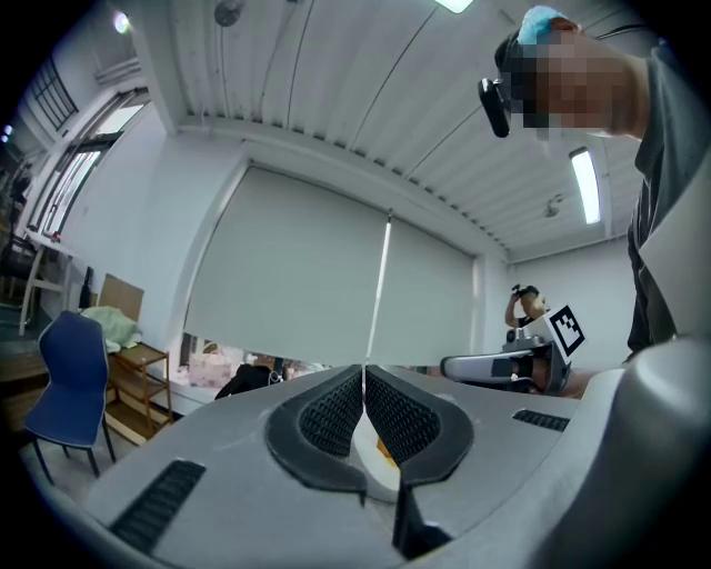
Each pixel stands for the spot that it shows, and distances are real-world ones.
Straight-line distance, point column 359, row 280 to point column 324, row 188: 3.6ft.
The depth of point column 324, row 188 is 5.5ft.
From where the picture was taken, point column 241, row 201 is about 4.4ft away.
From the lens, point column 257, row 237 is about 4.5ft away.
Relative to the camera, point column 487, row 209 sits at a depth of 6.0ft.
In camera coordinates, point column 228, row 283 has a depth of 4.0ft.
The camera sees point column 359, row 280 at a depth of 5.5ft.
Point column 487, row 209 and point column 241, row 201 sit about 9.5ft from each other.
